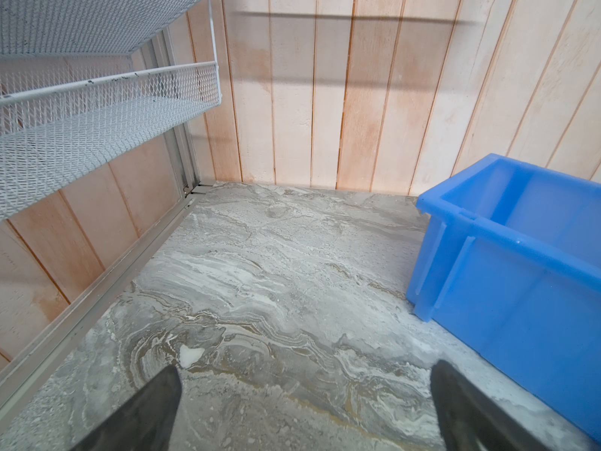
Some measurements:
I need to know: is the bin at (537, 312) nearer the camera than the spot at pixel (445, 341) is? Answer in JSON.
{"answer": true}

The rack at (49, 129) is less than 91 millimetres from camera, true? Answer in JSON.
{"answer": false}

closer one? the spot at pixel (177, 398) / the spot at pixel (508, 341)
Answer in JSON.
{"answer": "spot at pixel (177, 398)"}

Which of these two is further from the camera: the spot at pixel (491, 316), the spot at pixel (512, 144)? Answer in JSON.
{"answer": "spot at pixel (512, 144)"}

